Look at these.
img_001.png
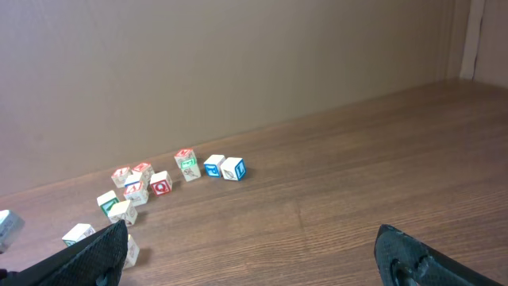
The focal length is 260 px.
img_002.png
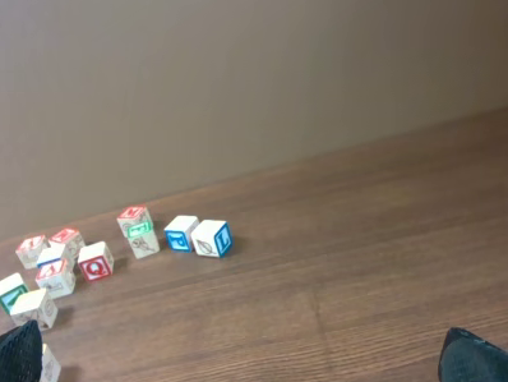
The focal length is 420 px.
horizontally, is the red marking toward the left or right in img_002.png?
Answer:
Left
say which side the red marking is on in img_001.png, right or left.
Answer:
Left
